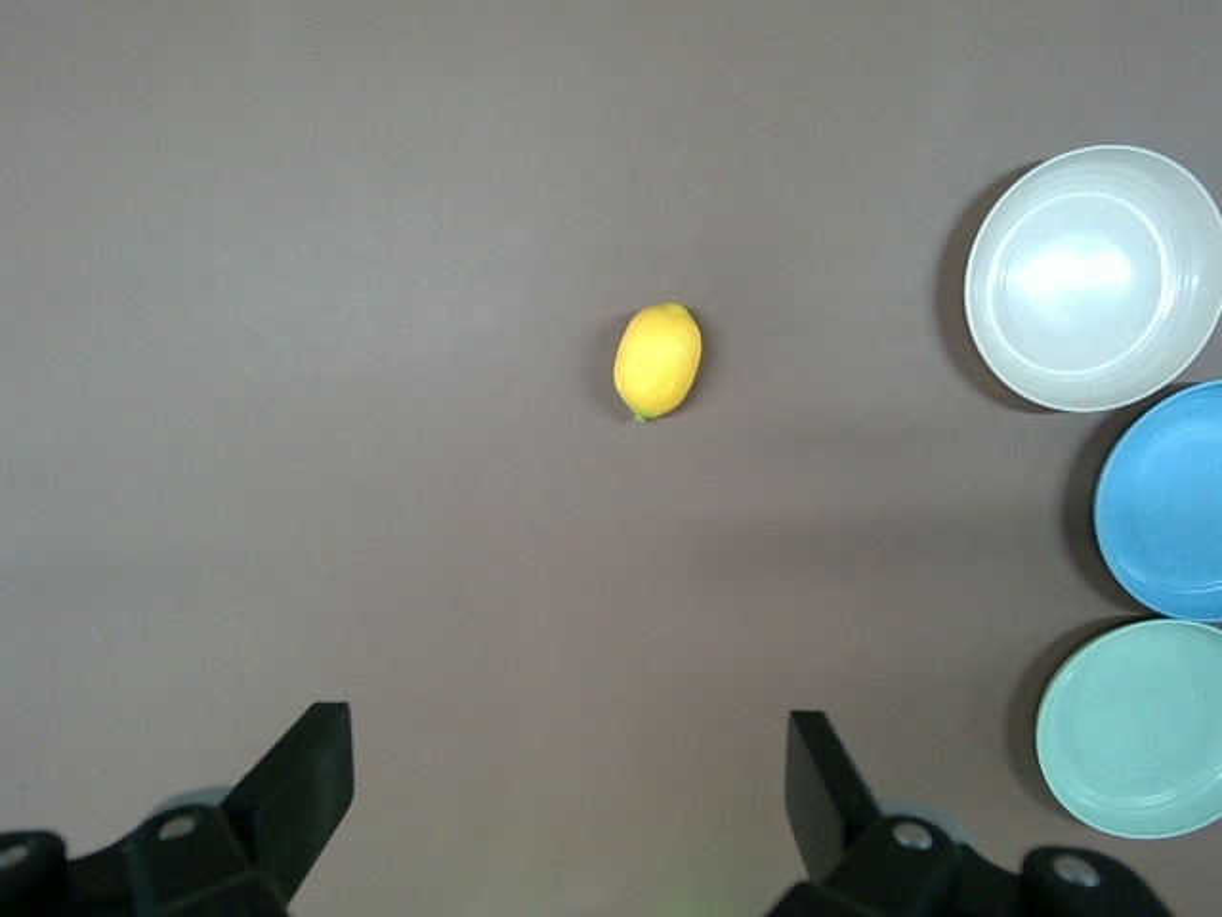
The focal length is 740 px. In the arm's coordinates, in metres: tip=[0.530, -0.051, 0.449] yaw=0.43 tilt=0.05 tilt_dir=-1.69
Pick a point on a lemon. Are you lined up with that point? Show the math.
Lemon: at (659, 344)
Spot straight below the gripper: (618, 472)
Error right in the image ≈ 0.034 m
Error up in the image ≈ 0.101 m
Image right, in the arm's axes = (cos(yaw), sin(yaw)) = (cos(0.43), sin(0.43)) = (0.909, 0.417)
Image up, in the arm's axes = (-sin(yaw), cos(yaw)) = (-0.417, 0.909)
Move = error right × image right + error up × image up = 0.034 × (0.909, 0.417) + 0.101 × (-0.417, 0.909) = (-0.011, 0.106) m
Target = tip + move = (0.530, -0.051) + (-0.011, 0.106) = (0.519, 0.055) m
Distance to move = √((-0.011)² + 0.106²) = 0.107 m
Lined up (within 0.02 m)? 0.107 ≥ 0.02, so no
